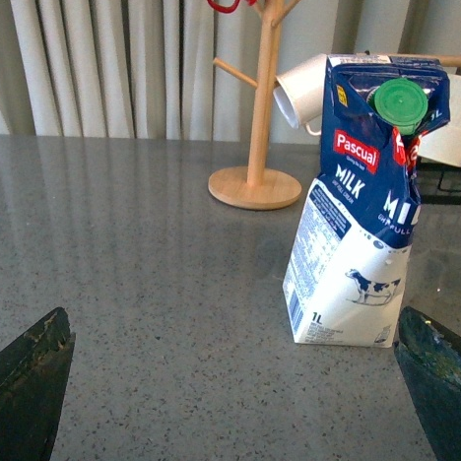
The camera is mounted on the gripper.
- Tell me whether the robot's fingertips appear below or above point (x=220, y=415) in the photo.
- In the photo, the robot's fingertips are above point (x=220, y=415).
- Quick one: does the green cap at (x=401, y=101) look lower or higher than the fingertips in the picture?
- The green cap at (x=401, y=101) is higher in the picture.
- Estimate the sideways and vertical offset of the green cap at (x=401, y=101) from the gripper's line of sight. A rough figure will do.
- Needs 11 cm to the right and 2 cm up to point at the green cap at (x=401, y=101).
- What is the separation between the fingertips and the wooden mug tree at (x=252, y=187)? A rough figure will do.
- The wooden mug tree at (x=252, y=187) is 44 cm away.
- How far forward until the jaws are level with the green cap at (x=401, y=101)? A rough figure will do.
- Something like 15 cm.
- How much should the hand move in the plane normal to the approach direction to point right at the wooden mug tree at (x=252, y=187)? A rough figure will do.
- To center the wooden mug tree at (x=252, y=187) on the tool axis, the gripper moves 7 cm to the right and 14 cm down.
